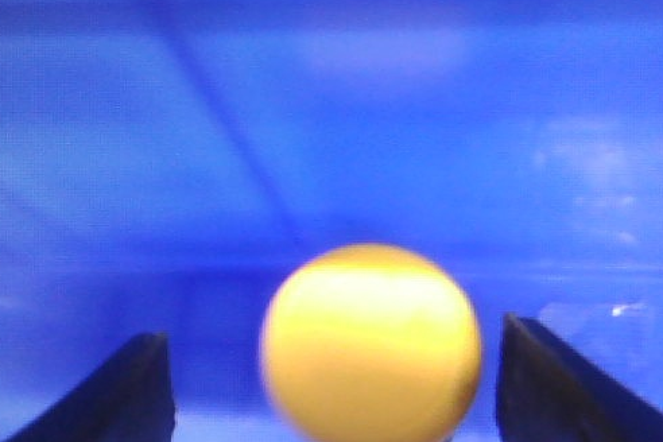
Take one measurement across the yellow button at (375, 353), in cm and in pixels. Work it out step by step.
True size ≈ 4.0 cm
Opposite edges: (260, 353), (480, 353)
Size in pixels = 480 - 260 = 220 px
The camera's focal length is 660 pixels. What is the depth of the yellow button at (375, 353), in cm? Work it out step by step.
Distance = focal length * true size / size in pixels = 660 * 4.0 / 220 = 12.0 cm
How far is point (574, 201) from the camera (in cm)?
14.4
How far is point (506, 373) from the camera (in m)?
0.112
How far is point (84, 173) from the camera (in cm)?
14.6
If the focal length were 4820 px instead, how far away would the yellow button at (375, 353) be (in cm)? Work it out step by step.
Distance = focal length * true size / size in pixels = 4820 * 4.0 / 220 = 87.6 cm
